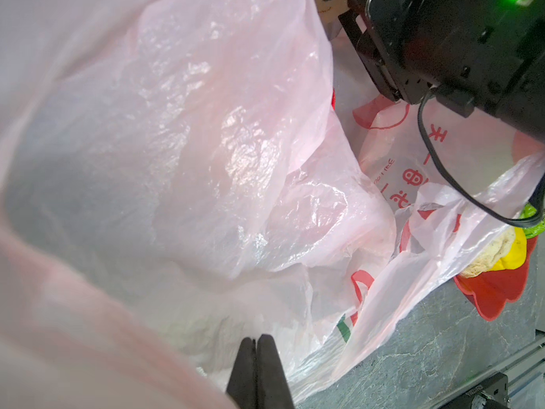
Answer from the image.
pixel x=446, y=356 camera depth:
371 millimetres
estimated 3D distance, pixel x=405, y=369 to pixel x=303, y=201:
283 millimetres
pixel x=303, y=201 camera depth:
159 millimetres
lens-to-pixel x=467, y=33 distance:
120 millimetres
